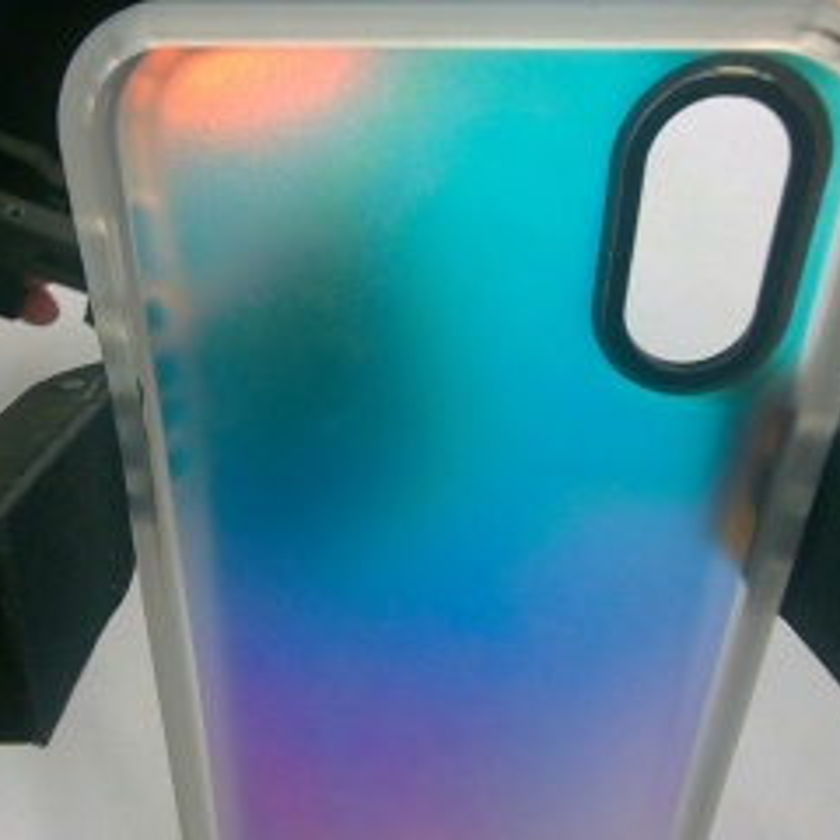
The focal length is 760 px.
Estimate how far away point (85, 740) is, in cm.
23.2
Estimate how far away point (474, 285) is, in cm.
7.0
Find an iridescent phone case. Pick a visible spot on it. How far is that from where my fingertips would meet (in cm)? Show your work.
Where the fingertips would meet: pixel (433, 463), depth ≈ 11.2 cm
Iridescent phone case: pixel (456, 526), depth ≈ 8.2 cm
Ahead = object depth − fingertip depth = 8.2 − 11.2 = -3.0 cm
Right of the fingertips ≈ 0.0 cm
Down from the fingertips ≈ 0.5 cm
Straight-line distance = √(ahead² + right² + down²) = √((-3.0)² + 0.0² + 0.5²) = 3.0 cm
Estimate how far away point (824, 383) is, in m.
0.075
